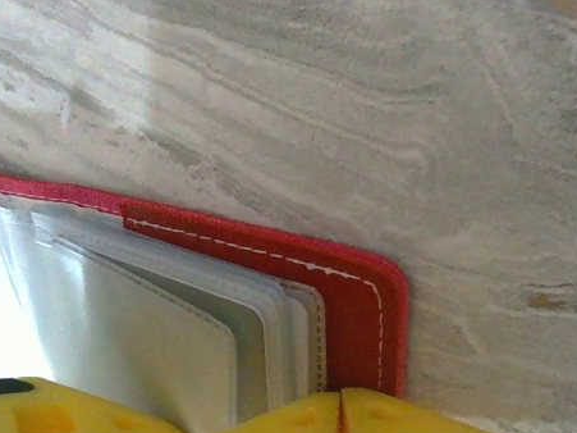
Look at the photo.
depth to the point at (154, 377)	10.7 cm
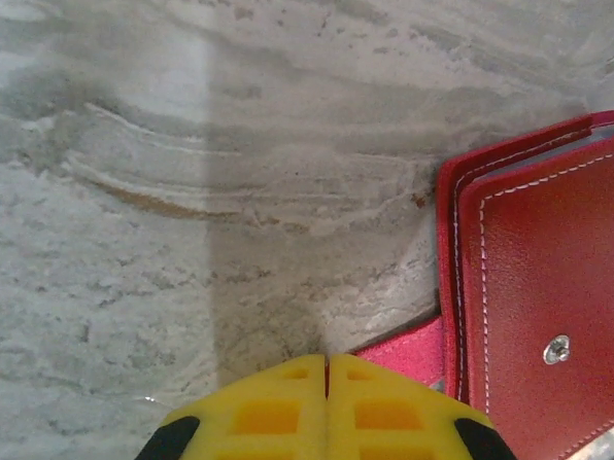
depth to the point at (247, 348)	8.4 cm
